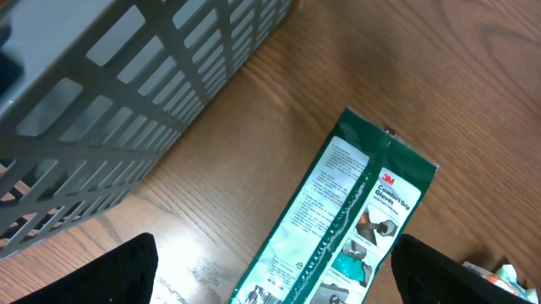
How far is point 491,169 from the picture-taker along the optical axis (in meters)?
0.35

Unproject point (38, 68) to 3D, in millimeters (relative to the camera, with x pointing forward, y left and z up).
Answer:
(84, 73, 26)

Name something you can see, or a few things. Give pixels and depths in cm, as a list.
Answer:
- pack [338,220]: 32.5 cm

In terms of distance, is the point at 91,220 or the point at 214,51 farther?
the point at 91,220

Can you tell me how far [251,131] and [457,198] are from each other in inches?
10.86

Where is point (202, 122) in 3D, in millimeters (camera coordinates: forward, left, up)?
(340, 87, 38)

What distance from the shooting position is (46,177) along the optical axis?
129 millimetres

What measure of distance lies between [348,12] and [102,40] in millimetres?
344

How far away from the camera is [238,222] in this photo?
33.1cm

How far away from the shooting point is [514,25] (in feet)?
1.23

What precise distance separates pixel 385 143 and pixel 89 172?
0.31 metres

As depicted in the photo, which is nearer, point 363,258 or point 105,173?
point 105,173

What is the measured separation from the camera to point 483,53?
1.209 feet

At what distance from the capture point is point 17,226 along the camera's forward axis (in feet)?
0.49

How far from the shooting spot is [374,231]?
1.073 ft

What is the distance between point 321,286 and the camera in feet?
1.03

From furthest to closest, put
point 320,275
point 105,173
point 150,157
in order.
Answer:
point 320,275
point 150,157
point 105,173

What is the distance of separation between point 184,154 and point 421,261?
11.78 inches
